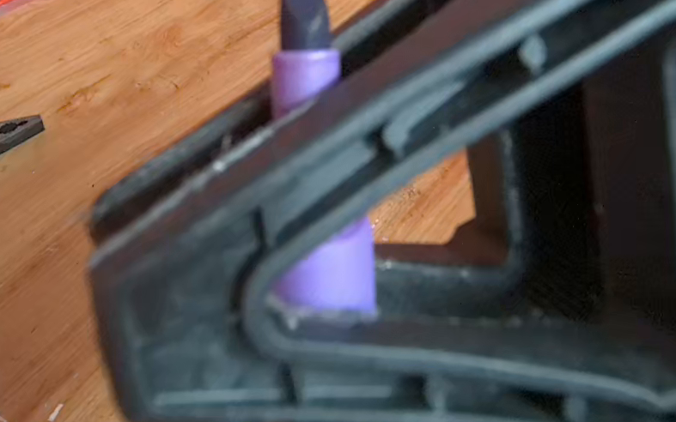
1. Determine whether the spot at pixel [301, 113] is located at a distance greater than 10 cm from the camera. Answer yes or no.
no
2. Depth estimate for the spot at pixel [301, 412], please. Answer in centimeters. Digits only.
7
3. Give me the depth of the spot at pixel [291, 387]. Answer in centimeters. Digits only.
7
4. Find the depth of the spot at pixel [342, 311]. Answer in centimeters. Digits only.
7
